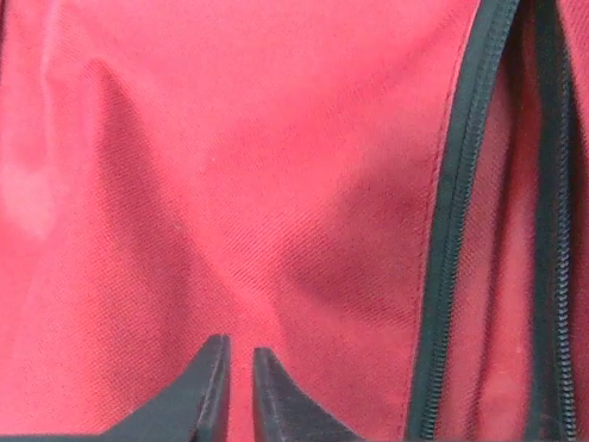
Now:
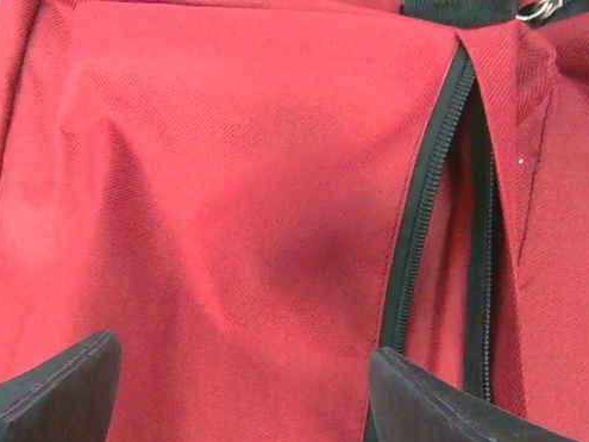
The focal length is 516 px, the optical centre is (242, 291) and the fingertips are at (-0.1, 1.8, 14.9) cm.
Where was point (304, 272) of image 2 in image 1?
[330, 222]
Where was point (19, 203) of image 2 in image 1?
[15, 166]
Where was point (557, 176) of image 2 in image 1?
out of view
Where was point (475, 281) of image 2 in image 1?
[545, 221]
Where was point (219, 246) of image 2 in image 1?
[231, 197]
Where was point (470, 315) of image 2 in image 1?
[540, 264]
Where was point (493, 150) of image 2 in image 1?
[566, 47]
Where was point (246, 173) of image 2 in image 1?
[256, 108]
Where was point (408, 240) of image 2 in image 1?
[454, 174]
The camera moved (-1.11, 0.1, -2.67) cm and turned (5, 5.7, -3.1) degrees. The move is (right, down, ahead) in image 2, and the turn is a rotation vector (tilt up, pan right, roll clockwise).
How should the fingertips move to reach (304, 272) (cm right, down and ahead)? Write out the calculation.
Same point in image 1: (330, 222)
Lens distortion: small
Corrected for the turn = (330, 222) rotated by (-5, -5.7, 3.1) degrees = (280, 271)
Disparity in x = 280 - 304 = -24 px
Pixels from centre = 280 - 242 = 38 px
Depth = (focal length * move right - pixels from centre * move ahead) / disparity = (516 * (-1.11) - 38 * (-2.67)) / (-24) = (-572.76 - (-101.46)) / (-24) = -471.3 / (-24) = 19.6 cm
Right of the camera = (x - centre x) * depth / focal length = (304 - 242) * 19.6 / 516 = 2.4 cm
Down from the camera = (y - centre y) * depth / focal length = (272 - 291) * 19.6 / 516 = -0.7 cm
From the fingertips = (right, down, depth) - fingertips = (2.4, -0.7, 19.6) - (-0.1, 1.8, 14.9) = (2.5, -2.5, 4.7) cm
If I closed now, would that point be between the fingertips? no
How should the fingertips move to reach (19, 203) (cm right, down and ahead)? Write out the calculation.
Same point in image 1: (15, 166)
Lens distortion: small
Corrected for the turn = (15, 166) rotated by (-5, -5.7, 3.1) degrees = (-38, 194)
Disparity in x = -38 - 19 = -57 px
Pixels from centre = -38 - 242 = -280 px
Depth = (focal length * move right - pixels from centre * move ahead) / disparity = (516 * (-1.11) - (-280) * (-2.67)) / (-57) = (-572.76 - 747.6) / (-57) = -1320.36 / (-57) = 23.2 cm
Right of the camera = (x - centre x) * depth / focal length = (19 - 242) * 23.2 / 516 = -10.0 cm
Down from the camera = (y - centre y) * depth / focal length = (203 - 291) * 23.2 / 516 = -4.0 cm
From the fingertips = (right, down, depth) - fingertips = (-10.0, -4.0, 23.2) - (-0.1, 1.8, 14.9) = (-9.9, -5.8, 8.3) cm
If I closed now, would that point be between the fingertips? no
